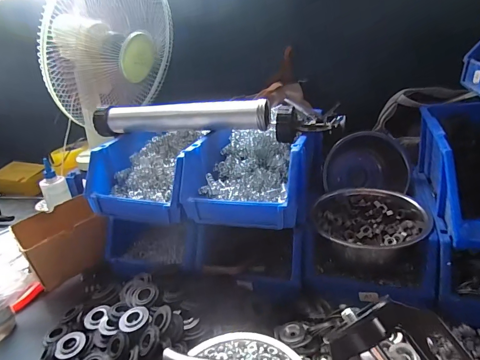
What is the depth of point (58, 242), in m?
0.655
